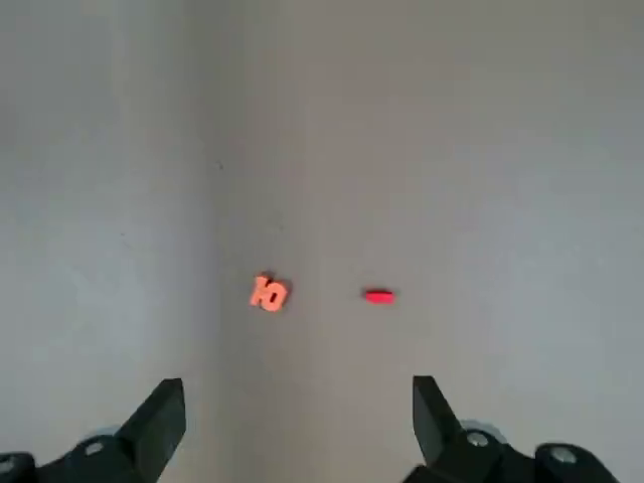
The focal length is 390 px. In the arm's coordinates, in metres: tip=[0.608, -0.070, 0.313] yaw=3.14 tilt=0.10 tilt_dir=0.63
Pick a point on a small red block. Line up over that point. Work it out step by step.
Small red block: pixel (380, 297)
Going straight down, the gripper lands at: (337, 244)
Error right in the image ≈ 0.051 m
Error up in the image ≈ -0.061 m
Image right, in the arm's axes = (cos(yaw), sin(yaw)) = (cos(3.14), sin(3.14)) = (-1.000, 0.002)
Image up, in the arm's axes = (-sin(yaw), cos(yaw)) = (-0.002, -1.000)
Move = error right × image right + error up × image up = 0.051 × (-1.000, 0.002) + (-0.061) × (-0.002, -1.000) = (-0.051, 0.061) m
New position = tip + move = (0.608, -0.070) + (-0.051, 0.061) = (0.557, -0.009) m
Distance to move = √((-0.051)² + 0.061²) = 0.080 m
Already lined up (within 0.02 m)? 0.080 ≥ 0.02, so no
